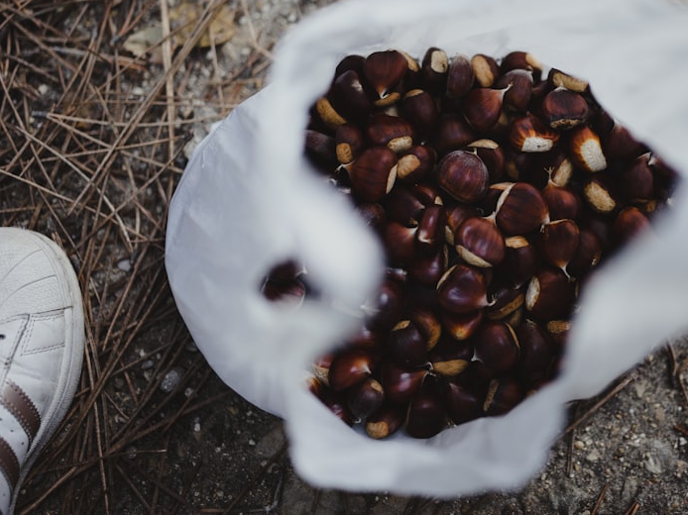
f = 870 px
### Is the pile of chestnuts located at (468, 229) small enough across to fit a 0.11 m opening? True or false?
false

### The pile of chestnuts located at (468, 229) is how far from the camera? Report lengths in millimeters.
533 mm

